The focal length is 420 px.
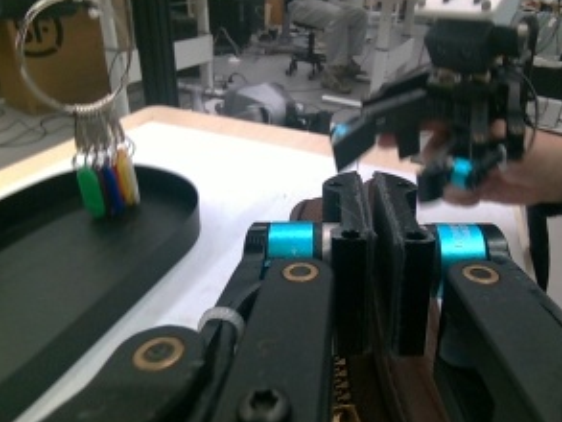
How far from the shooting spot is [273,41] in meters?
3.94

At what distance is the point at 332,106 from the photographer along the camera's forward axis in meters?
2.74

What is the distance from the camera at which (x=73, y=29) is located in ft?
7.76

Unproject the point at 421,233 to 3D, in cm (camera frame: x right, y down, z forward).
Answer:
(2.9, 0.5, 8.3)

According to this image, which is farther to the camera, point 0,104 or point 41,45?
point 0,104

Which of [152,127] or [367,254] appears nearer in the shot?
[367,254]

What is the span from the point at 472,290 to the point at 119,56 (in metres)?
2.33

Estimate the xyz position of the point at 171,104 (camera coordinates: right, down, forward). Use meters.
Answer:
(-0.353, -0.349, 1.406)

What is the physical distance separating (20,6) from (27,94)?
243.2cm

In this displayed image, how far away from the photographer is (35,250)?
0.36m

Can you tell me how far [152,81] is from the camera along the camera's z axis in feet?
4.50

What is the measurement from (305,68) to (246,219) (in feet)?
11.14

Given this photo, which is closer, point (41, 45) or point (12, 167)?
point (12, 167)

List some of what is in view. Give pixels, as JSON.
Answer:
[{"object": "brown zip pouch", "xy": [384, 378]}]

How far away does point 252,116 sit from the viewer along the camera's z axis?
2.04 m

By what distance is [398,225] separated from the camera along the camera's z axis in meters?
0.09

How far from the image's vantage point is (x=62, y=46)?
235.4 centimetres
